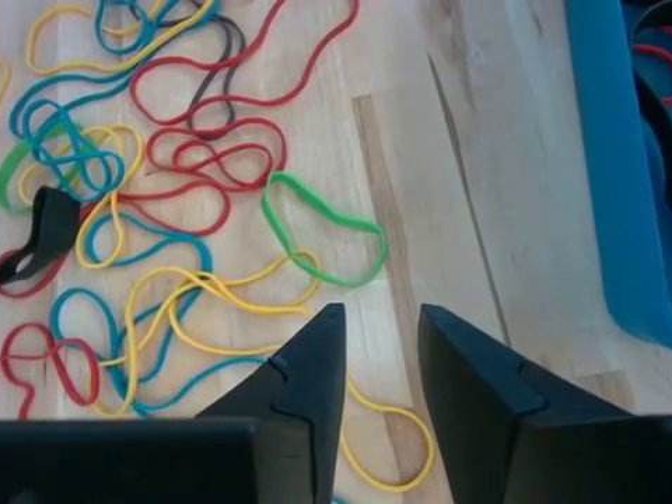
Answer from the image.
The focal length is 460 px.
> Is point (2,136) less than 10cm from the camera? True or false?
false
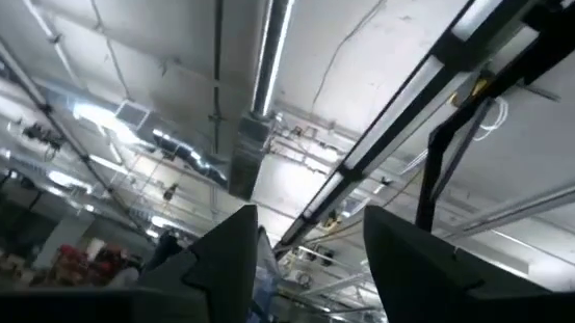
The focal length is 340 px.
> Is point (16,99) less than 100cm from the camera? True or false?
false
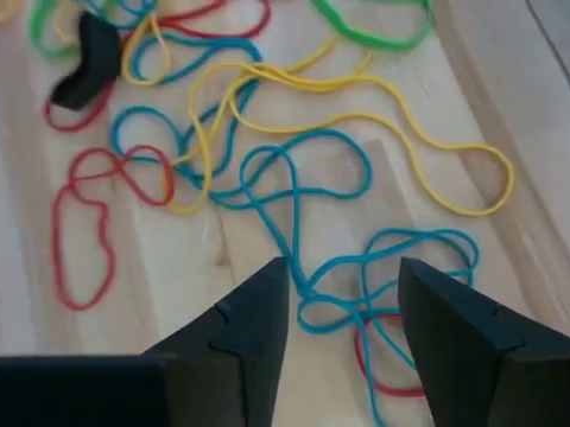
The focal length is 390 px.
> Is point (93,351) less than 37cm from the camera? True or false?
true
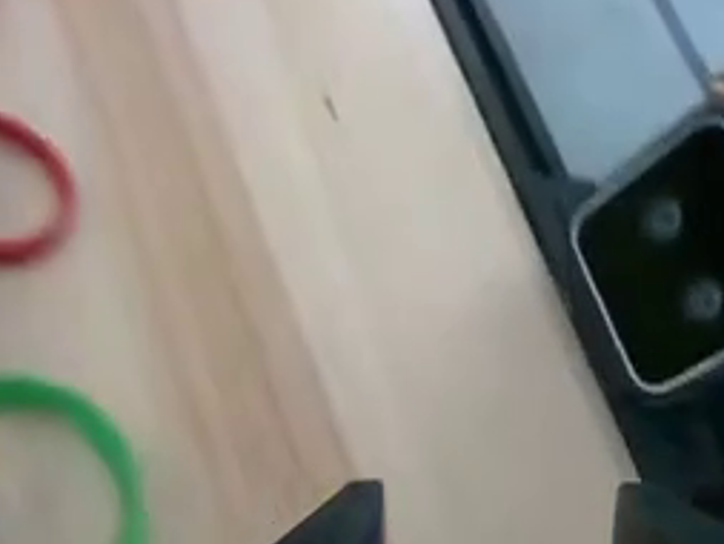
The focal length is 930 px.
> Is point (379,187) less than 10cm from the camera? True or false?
false
